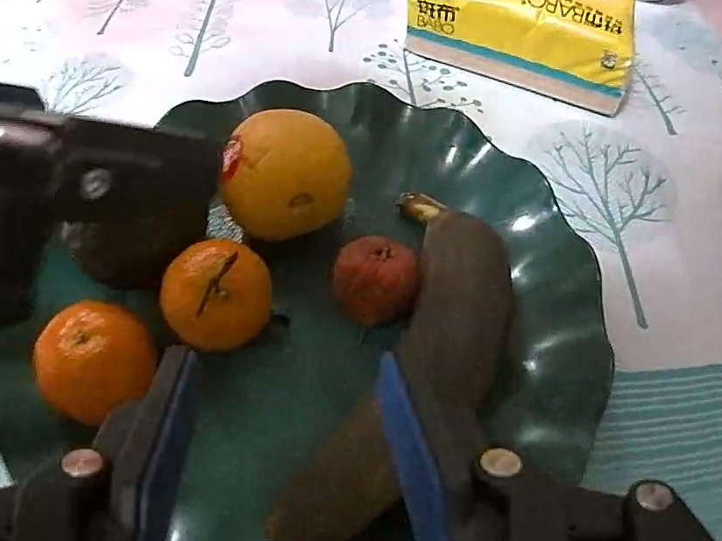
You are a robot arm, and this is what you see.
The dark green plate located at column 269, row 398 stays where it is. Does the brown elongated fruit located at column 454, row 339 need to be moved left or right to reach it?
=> Left.
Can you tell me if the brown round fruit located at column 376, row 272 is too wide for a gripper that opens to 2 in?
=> No.
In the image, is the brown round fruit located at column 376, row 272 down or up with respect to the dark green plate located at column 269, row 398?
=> Up.
